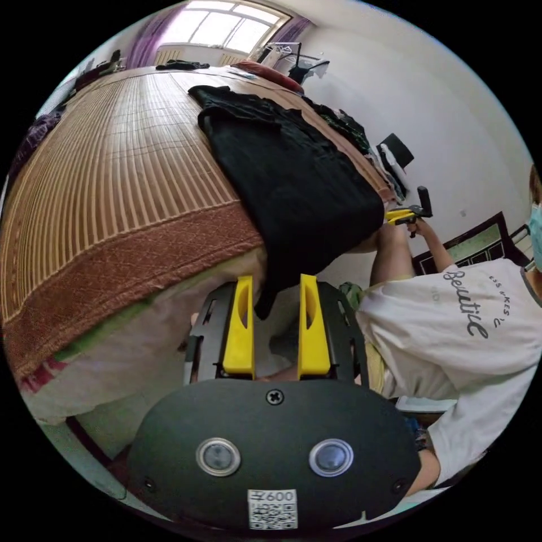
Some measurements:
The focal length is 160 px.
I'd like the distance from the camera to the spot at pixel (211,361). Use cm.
The depth is 6.3 centimetres.

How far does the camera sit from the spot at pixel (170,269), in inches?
The camera is 5.2 inches from the spot at pixel (170,269).

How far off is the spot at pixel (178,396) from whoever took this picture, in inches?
About 1.7 inches from the camera.

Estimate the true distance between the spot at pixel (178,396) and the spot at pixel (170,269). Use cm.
approx 12.0 centimetres

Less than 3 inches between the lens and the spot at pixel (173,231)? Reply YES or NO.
NO.

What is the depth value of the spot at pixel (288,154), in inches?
12.3 inches, roughly.

